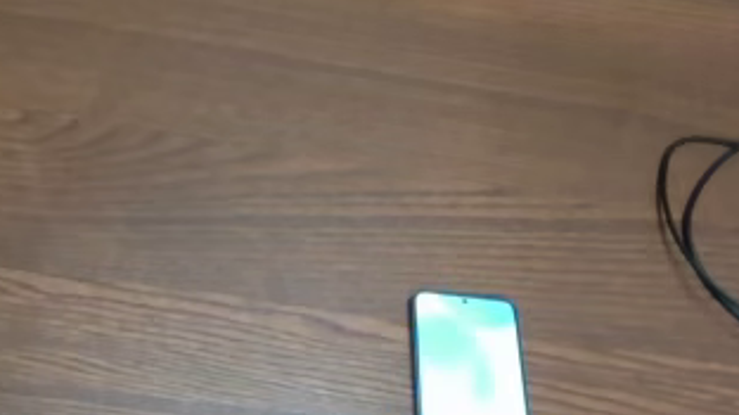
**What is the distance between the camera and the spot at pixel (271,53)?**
61.0 cm.

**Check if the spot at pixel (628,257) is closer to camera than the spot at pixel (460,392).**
No.

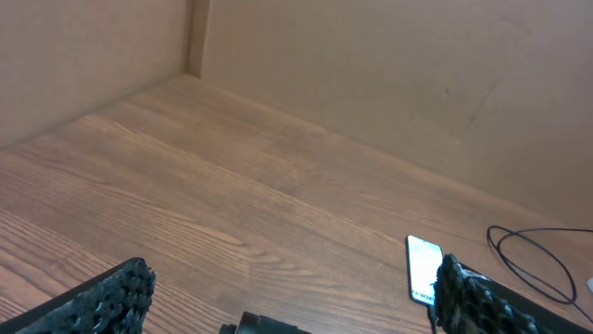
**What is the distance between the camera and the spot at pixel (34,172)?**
51.1 cm.

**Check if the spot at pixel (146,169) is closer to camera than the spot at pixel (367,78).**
Yes.

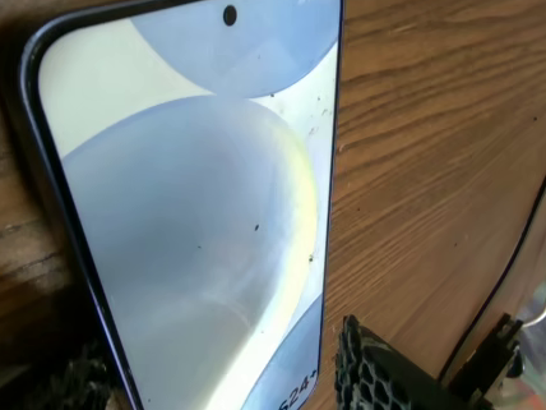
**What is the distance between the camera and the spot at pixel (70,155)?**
6.2 cm.

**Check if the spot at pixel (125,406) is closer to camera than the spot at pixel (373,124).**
Yes.

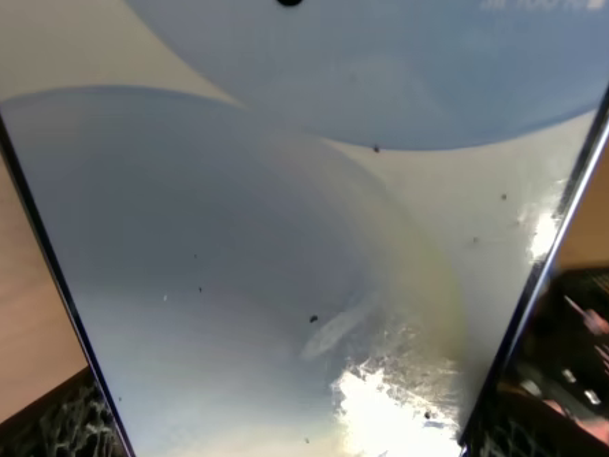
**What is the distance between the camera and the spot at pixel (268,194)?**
6.2 cm.

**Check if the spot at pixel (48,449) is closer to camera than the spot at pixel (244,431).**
Yes.

